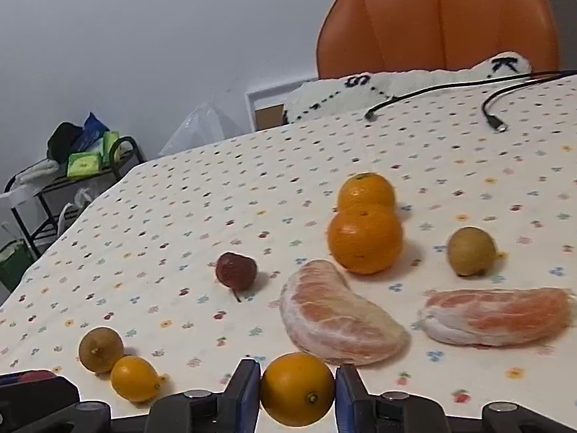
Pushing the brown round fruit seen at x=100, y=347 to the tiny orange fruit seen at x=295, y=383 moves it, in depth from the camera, closer
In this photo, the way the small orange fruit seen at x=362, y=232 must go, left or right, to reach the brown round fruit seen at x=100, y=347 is left.
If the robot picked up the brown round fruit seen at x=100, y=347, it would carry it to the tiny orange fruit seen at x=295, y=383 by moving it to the right in the frame.
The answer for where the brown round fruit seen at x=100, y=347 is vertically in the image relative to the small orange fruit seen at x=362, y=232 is down.
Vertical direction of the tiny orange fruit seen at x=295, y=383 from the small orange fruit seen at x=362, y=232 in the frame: down
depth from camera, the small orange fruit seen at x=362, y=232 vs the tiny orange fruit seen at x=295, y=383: farther
